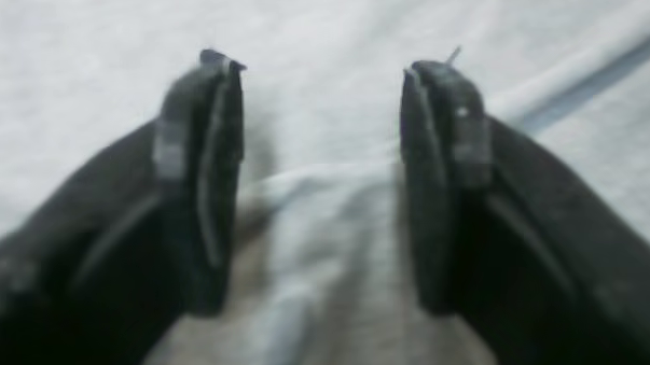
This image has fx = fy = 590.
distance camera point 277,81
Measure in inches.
Close to 6.9 inches.
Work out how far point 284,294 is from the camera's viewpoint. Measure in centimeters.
17.1 centimeters.
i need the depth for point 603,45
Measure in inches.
7.7 inches.
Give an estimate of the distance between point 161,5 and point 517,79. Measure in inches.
Roughly 4.5 inches in a straight line.
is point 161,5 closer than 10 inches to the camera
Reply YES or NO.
YES.
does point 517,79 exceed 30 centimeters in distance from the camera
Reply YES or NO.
NO.
